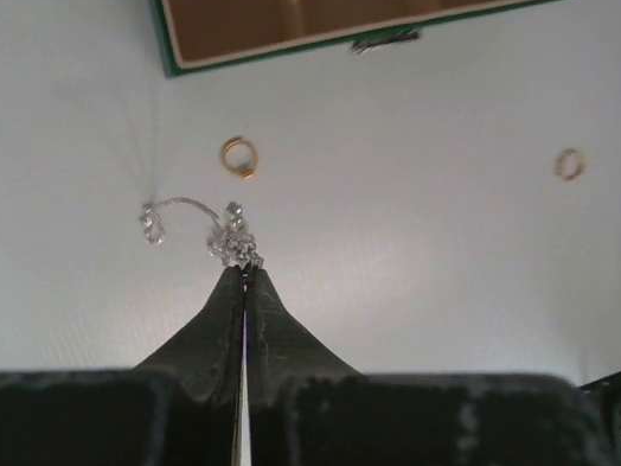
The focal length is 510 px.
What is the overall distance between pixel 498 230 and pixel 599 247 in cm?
9.4

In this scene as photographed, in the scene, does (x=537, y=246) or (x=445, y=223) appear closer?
(x=445, y=223)

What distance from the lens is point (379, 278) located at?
0.37m

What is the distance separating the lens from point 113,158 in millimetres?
289

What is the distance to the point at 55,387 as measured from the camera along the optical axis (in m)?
0.03

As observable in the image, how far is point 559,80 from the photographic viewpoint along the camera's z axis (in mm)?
370

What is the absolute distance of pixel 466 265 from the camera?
387 millimetres

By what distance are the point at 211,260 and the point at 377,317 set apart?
129 mm

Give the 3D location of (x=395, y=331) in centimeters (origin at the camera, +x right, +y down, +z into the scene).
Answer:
(6.0, 7.2, 38.4)

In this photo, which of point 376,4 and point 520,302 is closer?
point 376,4

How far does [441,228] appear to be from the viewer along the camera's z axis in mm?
372

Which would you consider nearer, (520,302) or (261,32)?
(261,32)

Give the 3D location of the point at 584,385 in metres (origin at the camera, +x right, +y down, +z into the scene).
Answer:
(0.227, 0.127, 0.457)

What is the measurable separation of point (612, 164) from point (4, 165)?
41.9cm

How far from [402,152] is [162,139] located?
157 millimetres

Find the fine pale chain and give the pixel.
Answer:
(225, 240)

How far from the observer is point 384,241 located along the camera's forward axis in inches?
14.21

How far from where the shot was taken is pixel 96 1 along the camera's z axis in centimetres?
26.5
